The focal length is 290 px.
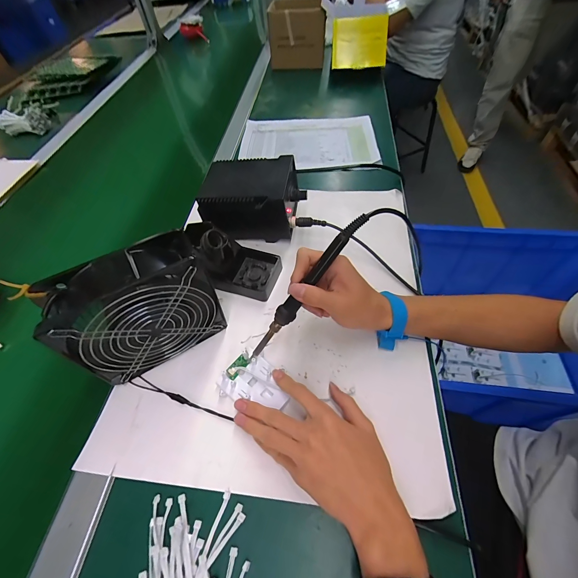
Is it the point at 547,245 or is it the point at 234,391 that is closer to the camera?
the point at 234,391

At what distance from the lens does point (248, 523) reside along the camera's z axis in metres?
0.276

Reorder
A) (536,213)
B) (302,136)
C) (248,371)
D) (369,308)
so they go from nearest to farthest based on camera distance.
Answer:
(369,308), (248,371), (302,136), (536,213)

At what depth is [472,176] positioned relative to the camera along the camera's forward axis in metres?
1.495

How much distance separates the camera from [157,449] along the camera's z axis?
12.41 inches

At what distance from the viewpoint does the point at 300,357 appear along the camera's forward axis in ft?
1.226

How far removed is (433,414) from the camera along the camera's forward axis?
0.321 metres

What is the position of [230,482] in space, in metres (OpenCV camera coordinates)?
(-0.060, 0.198, 0.295)

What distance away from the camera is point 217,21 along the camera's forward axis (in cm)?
136.6

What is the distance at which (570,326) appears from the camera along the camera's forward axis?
328 millimetres

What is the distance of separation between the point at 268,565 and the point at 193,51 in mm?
1577

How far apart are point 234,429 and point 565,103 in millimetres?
1966

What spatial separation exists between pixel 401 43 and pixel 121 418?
4.752 feet

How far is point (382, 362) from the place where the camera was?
0.359 meters

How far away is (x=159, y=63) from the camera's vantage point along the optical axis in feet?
3.556

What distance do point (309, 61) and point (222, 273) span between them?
791mm

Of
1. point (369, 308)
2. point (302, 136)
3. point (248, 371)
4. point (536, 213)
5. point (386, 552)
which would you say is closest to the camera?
point (386, 552)

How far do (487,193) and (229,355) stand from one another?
5.578 feet

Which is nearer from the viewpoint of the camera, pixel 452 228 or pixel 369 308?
pixel 369 308

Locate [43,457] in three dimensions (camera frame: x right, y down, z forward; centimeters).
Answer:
(-33.8, 23.2, 39.8)

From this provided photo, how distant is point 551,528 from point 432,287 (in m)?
0.614

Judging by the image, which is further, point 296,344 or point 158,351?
point 296,344

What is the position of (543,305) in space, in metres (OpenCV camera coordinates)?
(0.311, 0.020, 0.353)
